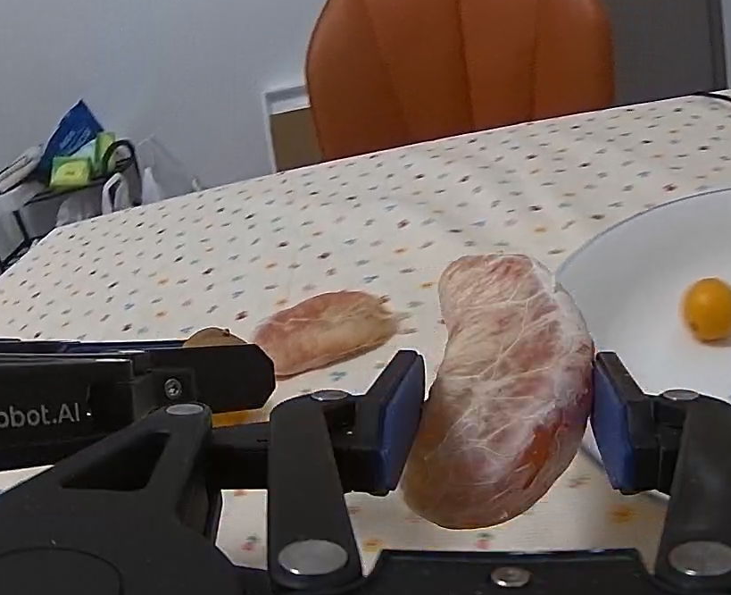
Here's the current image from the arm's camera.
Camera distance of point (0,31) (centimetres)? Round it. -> 190 cm.
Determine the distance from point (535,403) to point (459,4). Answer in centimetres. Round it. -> 97 cm.
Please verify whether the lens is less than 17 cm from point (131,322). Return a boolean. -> False
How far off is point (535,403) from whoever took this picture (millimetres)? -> 121 mm.
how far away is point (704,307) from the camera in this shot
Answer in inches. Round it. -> 9 in.
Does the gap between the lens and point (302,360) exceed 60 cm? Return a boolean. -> False
